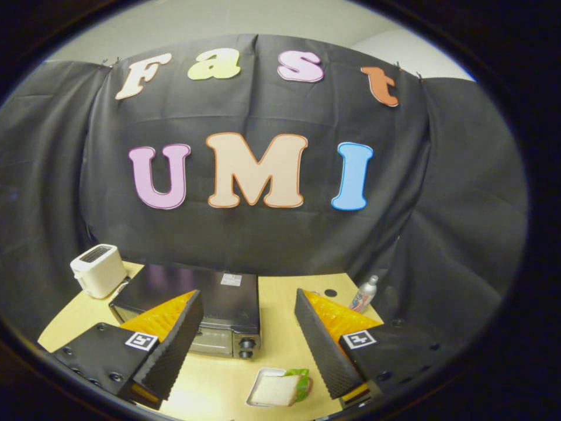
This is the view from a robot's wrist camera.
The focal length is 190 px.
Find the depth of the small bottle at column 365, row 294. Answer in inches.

19.5 in

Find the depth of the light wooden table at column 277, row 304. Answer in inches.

23.4 in

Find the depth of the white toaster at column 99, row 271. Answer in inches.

15.3 in

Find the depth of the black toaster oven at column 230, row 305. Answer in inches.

13.6 in

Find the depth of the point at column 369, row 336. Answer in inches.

2.6 in

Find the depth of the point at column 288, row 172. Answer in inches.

26.8 in

